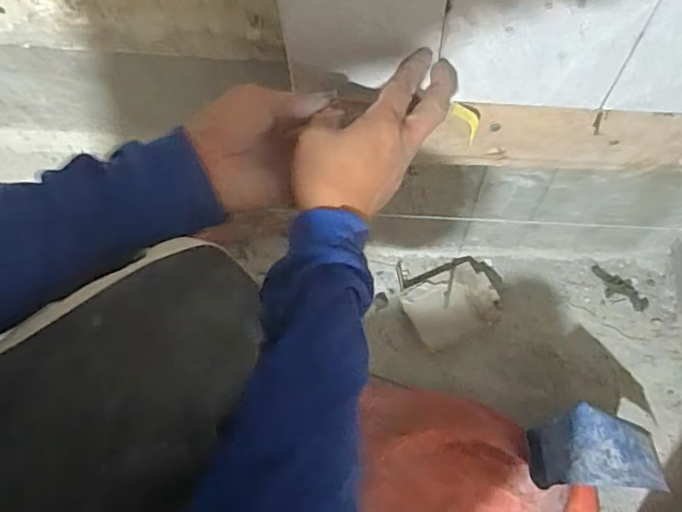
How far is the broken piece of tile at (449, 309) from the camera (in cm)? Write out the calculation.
Endpoints: (409, 320), (495, 284)
Real size: about 12.9 cm
Size in the image = sqrt((495 - 409)^2 + (320 - 284)^2) = 93 px
Focal length: about 570 px
Depth = focal length * real size / size in the image = 570 * 12.9 / 93 = 79.1 cm
